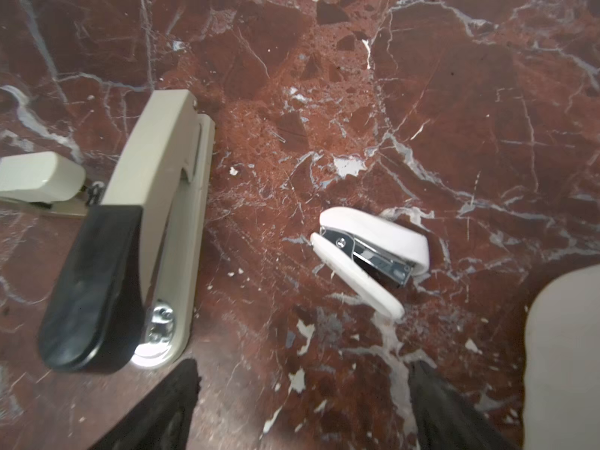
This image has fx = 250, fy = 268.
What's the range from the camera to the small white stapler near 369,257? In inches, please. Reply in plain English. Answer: Relative to the camera, the small white stapler near 369,257 sits at a depth of 5 in.
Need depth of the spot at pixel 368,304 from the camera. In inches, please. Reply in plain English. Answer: In camera coordinates, the spot at pixel 368,304 has a depth of 6 in.
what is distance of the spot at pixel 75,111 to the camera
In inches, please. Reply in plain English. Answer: From the viewpoint of this photo, the spot at pixel 75,111 is 8 in away.
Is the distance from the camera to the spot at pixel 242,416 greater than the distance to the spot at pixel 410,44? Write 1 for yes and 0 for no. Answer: 0
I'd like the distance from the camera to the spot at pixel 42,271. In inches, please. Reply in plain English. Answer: From the look of it, the spot at pixel 42,271 is 7 in from the camera.
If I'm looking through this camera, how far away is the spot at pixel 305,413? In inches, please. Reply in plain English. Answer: From where the picture was taken, the spot at pixel 305,413 is about 5 in away.
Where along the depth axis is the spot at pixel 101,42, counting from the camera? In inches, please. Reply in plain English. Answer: The spot at pixel 101,42 is at a depth of 9 in.
